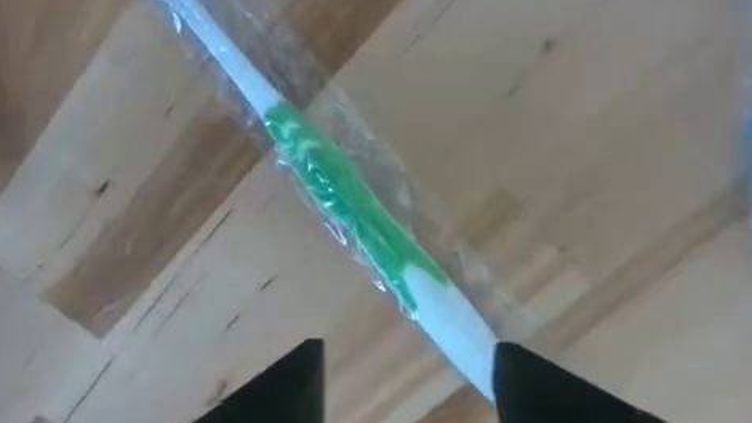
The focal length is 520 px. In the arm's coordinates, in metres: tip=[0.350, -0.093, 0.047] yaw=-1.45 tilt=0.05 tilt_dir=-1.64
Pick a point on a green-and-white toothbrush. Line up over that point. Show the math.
Green-and-white toothbrush: at (436, 303)
Spot straight below the gripper: (388, 300)
Error right in the picture ≈ 0.011 m
Error up in the picture ≈ 0.003 m
Picture right, in the arm's axes = (cos(yaw), sin(yaw)) = (cos(-1.45), sin(-1.45)) = (0.121, -0.993)
Picture up, in the arm's axes = (-sin(yaw), cos(yaw)) = (0.993, 0.121)
Move = error right × picture right + error up × picture up = 0.011 × (0.121, -0.993) + 0.003 × (0.993, 0.121) = (0.004, -0.011) m
Goal = tip + move = (0.350, -0.093) + (0.004, -0.011) = (0.354, -0.104) m
Distance to move = √(0.004² + (-0.011)²) = 0.012 m
Already lined up (within 0.02 m)? 0.012 < 0.02, so yes
